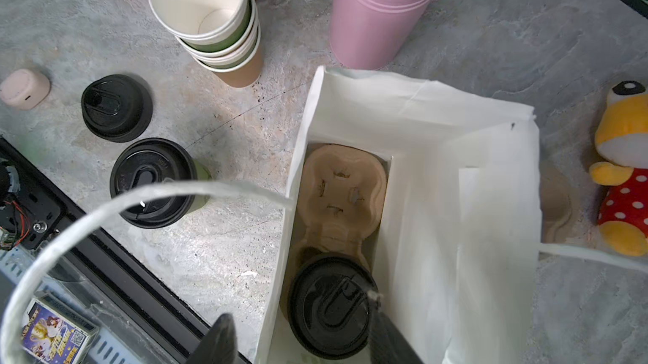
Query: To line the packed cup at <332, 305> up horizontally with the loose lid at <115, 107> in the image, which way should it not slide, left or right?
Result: right
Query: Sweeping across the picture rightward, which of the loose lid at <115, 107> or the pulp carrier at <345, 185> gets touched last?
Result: the pulp carrier
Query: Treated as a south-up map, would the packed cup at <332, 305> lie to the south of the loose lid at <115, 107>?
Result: no
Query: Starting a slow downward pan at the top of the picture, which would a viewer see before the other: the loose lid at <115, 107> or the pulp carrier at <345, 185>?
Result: the loose lid
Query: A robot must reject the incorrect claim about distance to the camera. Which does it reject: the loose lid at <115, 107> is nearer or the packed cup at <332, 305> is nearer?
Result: the loose lid is nearer
